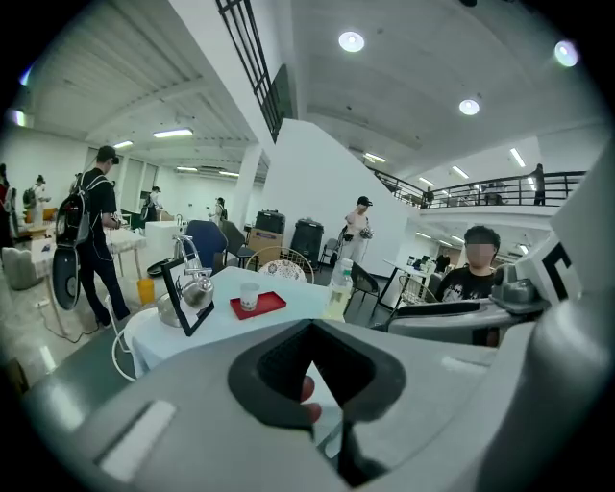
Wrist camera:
- The spot at pixel 337,332 is how far from the camera?
- about 0.08 metres
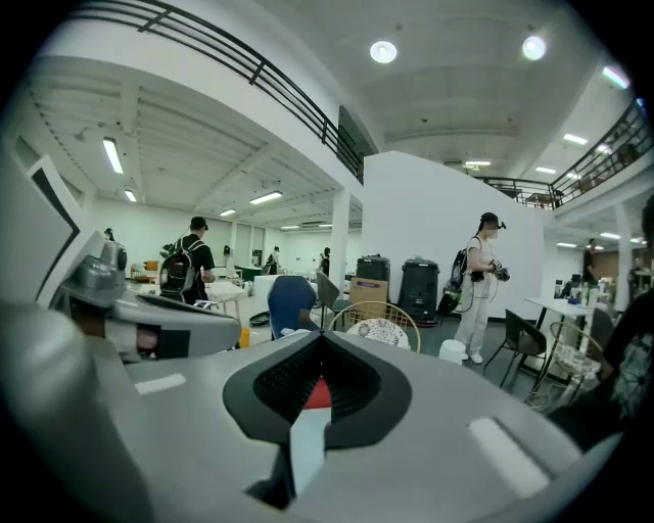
- The spot at pixel 415,271 is how far from the camera?
- about 2.22 metres
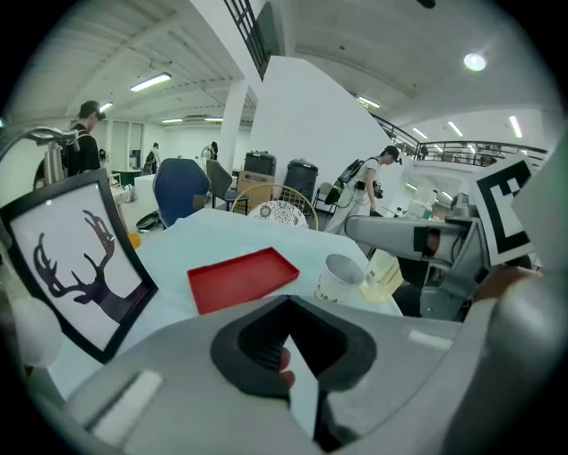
- The spot at pixel 399,137 is how far from the camera?
- about 3.40 metres
